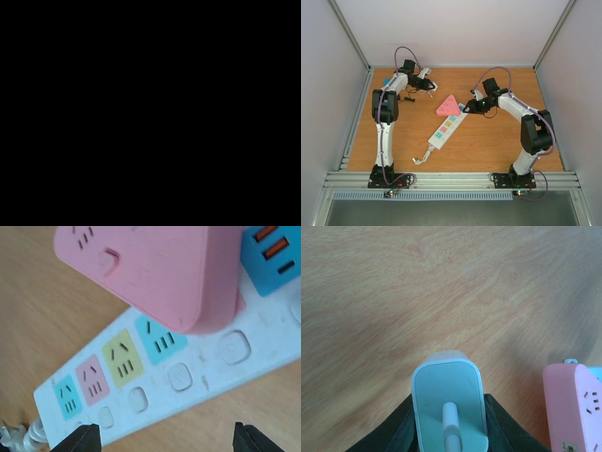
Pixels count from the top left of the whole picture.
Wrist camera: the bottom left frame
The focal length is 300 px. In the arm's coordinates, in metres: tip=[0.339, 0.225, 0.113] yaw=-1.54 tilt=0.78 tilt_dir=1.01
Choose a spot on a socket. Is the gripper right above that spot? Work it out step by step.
Socket: at (266, 343)
Spot straight below the gripper: (278, 385)
Error right in the image: about 0.005 m, after correcting for the viewing angle (in raw pixels, the point is left of the landing spot)
Error up in the image: about 0.027 m
Image right, in the arm's axes = (cos(yaw), sin(yaw)) = (cos(-1.54), sin(-1.54)) = (0.031, -1.000)
Image up, in the arm's axes = (-sin(yaw), cos(yaw)) = (1.000, 0.031)
Move = error right * image right + error up * image up = 0.005 * (0.031, -1.000) + 0.027 * (1.000, 0.031) = (0.027, -0.004) m
New position = tip + move = (0.339, 0.225) + (0.027, -0.004) = (0.366, 0.221) m
Distance to move = sqrt(0.027^2 + (-0.004)^2) = 0.027 m
Lined up (within 0.02 m)? 0.027 >= 0.02, so no
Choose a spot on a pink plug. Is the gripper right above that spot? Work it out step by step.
Pink plug: at (159, 229)
Spot straight below the gripper: (278, 385)
Error right in the image: about -0.036 m
Error up in the image: about 0.081 m
Image right, in the arm's axes = (cos(yaw), sin(yaw)) = (cos(-1.54), sin(-1.54)) = (0.031, -1.000)
Image up, in the arm's axes = (-sin(yaw), cos(yaw)) = (1.000, 0.031)
Move = error right * image right + error up * image up = -0.036 * (0.031, -1.000) + 0.081 * (1.000, 0.031) = (0.080, 0.039) m
New position = tip + move = (0.339, 0.225) + (0.080, 0.039) = (0.419, 0.264) m
Distance to move = sqrt(0.080^2 + 0.039^2) = 0.089 m
Lined up (within 0.02 m)? 0.089 >= 0.02, so no
